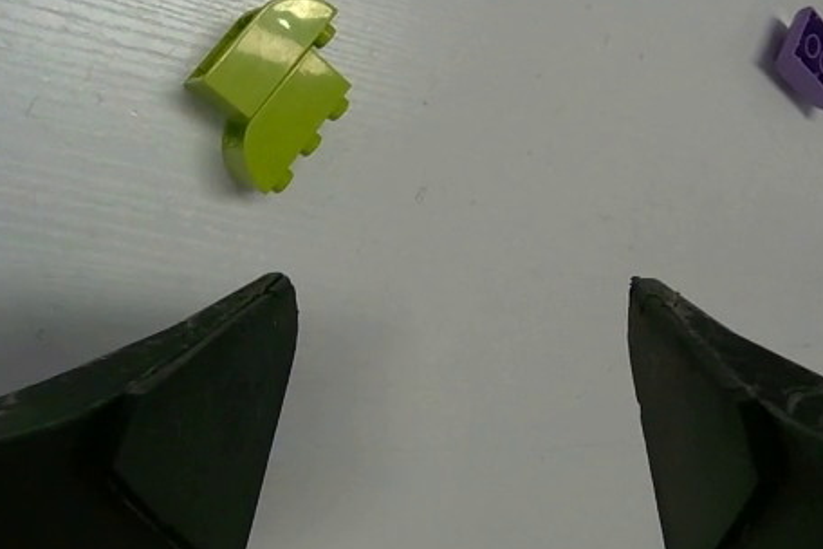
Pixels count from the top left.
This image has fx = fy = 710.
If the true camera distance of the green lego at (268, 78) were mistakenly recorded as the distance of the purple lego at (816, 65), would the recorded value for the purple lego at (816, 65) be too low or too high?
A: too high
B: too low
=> B
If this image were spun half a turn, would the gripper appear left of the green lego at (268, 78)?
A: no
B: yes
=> B
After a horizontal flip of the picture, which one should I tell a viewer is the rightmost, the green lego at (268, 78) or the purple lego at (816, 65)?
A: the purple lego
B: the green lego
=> B
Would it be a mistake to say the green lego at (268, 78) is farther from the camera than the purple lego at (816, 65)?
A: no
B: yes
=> B
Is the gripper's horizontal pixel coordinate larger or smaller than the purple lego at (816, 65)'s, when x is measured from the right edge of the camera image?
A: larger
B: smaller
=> A
